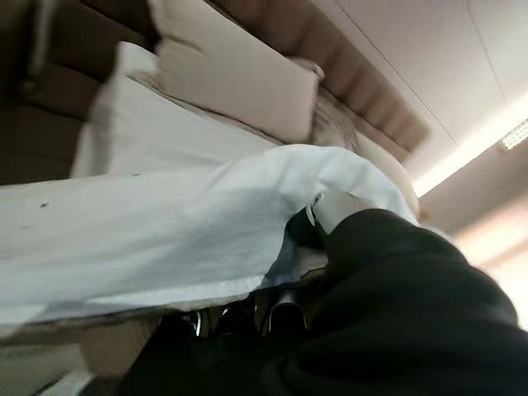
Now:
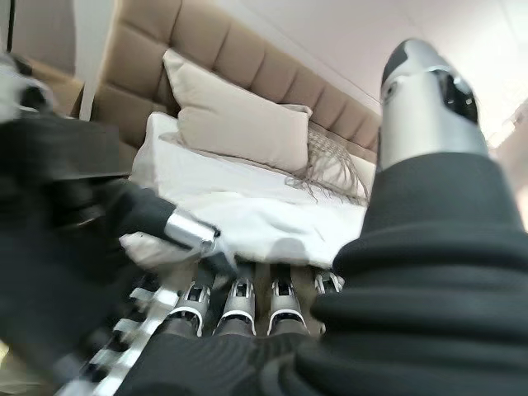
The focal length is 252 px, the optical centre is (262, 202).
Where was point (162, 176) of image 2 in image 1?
[122, 126]
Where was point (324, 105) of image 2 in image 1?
[340, 68]
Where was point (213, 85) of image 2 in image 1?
[206, 16]
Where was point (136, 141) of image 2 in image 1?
[103, 75]
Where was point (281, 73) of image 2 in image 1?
[295, 17]
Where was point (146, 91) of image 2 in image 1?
[122, 11]
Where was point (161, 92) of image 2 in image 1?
[140, 16]
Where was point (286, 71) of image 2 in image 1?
[299, 14]
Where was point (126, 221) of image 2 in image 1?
out of view
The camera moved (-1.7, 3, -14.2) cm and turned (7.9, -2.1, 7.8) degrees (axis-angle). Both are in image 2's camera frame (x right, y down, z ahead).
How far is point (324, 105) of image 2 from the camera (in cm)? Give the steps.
Same point in image 1: (340, 68)
Lens distortion: small
Without the rotation = (340, 68) rotated by (-7.9, 2.1, -7.8) degrees = (329, 99)
Shift in y = 99 − 105 = -6 px, too small to triangulate
Depth by eye ≈ 141.1 cm
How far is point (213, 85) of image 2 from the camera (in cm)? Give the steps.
Same point in image 1: (206, 16)
Lens distortion: small
Without the rotation = (206, 16) rotated by (-7.9, 2.1, -7.8) degrees = (200, 74)
Shift in x = 200 − 213 = -13 px
Pixels from centre = 200 − 262 = -62 px
Depth = (focal length × move right − pixels from centre × move ahead) ÷ shift = (252 × (-1.7) − (-62) × (-14.2)) ÷ (-13) = (-428.4 − 880.4) ÷ (-13) = -1308.8 ÷ (-13) = 100.7 cm
